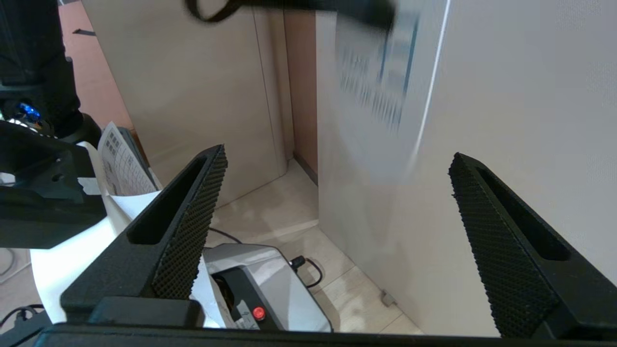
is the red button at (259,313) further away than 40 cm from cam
Yep.

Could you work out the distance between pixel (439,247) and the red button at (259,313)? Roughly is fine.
40 cm.

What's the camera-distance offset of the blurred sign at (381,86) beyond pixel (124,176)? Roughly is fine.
12 cm.

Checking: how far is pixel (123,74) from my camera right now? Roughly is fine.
67 cm.

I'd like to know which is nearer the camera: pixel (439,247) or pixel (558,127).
Pixel (558,127).

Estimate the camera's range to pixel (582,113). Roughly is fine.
28 cm.

